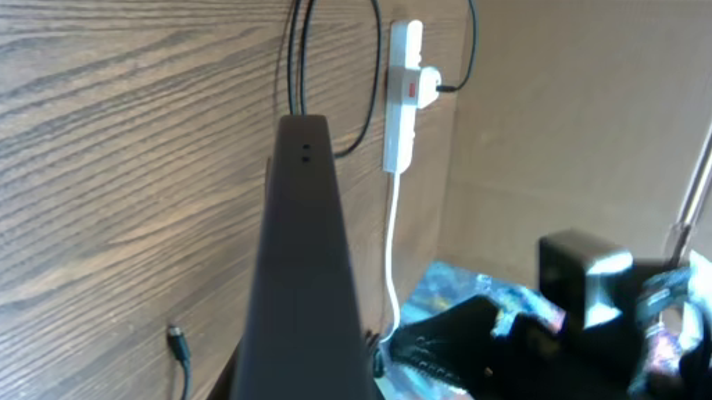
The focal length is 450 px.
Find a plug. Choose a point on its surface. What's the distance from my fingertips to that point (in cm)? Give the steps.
Where the fingertips would meet: pixel (301, 343), depth: about 9.5 cm
Plug: pixel (412, 79), depth: about 57.0 cm
Forward = object depth - fingertip depth = 57.0 - 9.5 = 47.5 cm
Right of the fingertips: about 13.7 cm
Down from the fingertips: about -16.6 cm
Distance = sqrt(forward^2 + right^2 + down^2) = sqrt(47.5^2 + 13.7^2 + (-16.6)^2) = 52.1 cm
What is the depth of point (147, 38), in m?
0.267
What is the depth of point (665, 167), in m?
0.783
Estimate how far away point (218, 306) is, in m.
0.380
